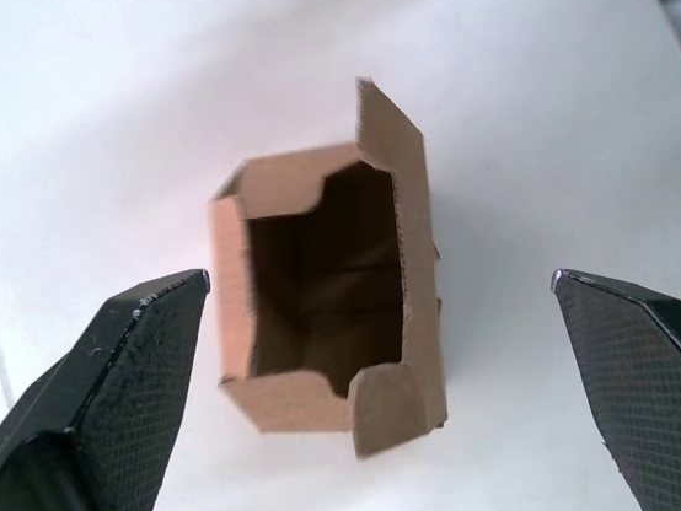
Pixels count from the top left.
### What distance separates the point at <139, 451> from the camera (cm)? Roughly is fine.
7 centimeters

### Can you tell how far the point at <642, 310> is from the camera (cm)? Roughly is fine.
7 centimeters

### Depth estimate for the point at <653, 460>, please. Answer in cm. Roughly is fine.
7 centimeters

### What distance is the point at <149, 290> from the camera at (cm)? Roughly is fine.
8 centimeters

